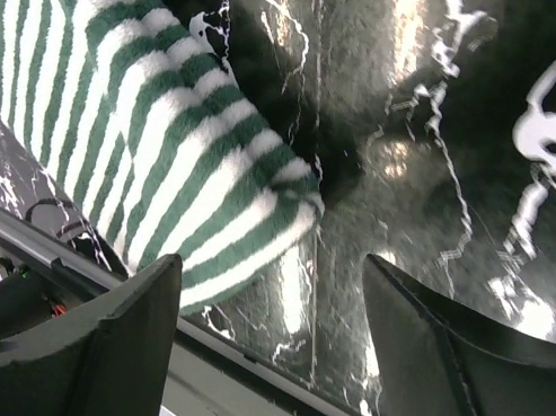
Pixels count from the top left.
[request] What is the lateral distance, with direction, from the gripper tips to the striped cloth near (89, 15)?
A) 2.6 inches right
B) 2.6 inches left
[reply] B
